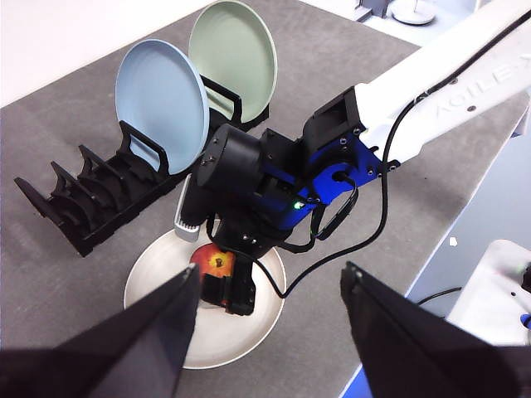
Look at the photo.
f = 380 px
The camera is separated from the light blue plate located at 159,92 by 59.6 cm.
